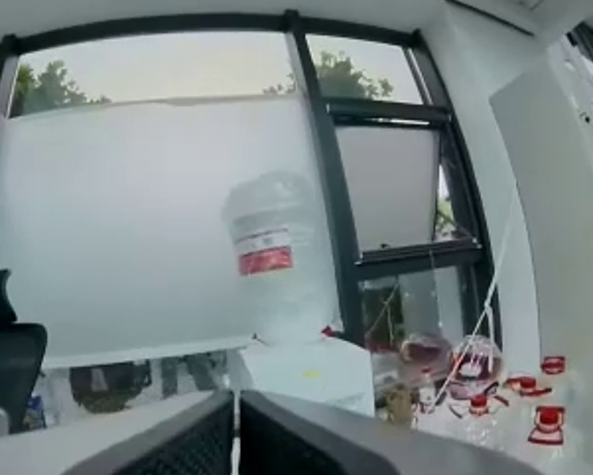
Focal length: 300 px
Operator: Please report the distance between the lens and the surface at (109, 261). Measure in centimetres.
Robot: 113.8 centimetres.
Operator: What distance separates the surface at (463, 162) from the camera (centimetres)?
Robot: 174.2 centimetres.
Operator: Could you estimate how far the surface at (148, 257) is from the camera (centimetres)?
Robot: 119.4 centimetres.
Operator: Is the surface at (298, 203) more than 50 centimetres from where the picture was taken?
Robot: Yes.
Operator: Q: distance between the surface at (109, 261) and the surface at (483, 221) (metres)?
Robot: 1.993 metres.
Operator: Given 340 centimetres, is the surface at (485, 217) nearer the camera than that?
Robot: Yes.
